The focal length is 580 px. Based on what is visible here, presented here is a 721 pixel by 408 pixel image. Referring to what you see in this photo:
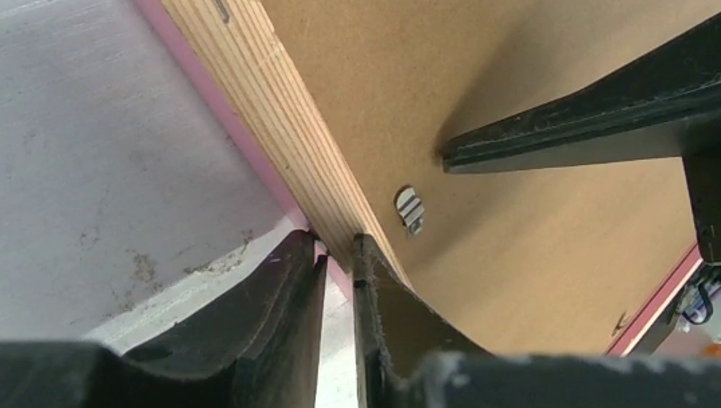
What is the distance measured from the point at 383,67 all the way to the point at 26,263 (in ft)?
0.29

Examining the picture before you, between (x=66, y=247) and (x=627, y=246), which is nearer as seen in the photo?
(x=66, y=247)

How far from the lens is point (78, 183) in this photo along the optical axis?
0.11 meters

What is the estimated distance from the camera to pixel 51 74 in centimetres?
10.0

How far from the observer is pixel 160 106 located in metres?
0.12

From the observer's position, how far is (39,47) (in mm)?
97

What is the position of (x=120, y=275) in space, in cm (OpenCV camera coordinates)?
(-5.4, 1.6, 13.1)

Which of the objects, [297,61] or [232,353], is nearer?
[232,353]

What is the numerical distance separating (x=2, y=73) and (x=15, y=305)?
4.9 centimetres

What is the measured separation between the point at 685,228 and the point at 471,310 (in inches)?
9.15

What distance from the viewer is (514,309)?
0.27 metres

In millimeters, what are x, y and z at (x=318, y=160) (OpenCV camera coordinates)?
(-9, -10, 129)

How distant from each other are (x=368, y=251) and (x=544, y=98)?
0.346 ft

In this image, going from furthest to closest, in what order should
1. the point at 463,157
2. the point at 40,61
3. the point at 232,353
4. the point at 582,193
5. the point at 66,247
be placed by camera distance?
1. the point at 582,193
2. the point at 463,157
3. the point at 66,247
4. the point at 40,61
5. the point at 232,353

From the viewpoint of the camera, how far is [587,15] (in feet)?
0.62

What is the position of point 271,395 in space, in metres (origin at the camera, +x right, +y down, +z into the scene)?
(-0.012, 0.026, 0.080)

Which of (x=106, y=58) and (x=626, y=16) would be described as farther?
(x=626, y=16)

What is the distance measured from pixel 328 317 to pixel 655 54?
0.12 m

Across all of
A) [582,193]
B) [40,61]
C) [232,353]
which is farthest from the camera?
[582,193]

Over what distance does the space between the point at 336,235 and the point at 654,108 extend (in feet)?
0.26

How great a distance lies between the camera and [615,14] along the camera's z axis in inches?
7.93

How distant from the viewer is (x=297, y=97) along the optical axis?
0.386ft

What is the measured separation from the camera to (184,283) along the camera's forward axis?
145mm
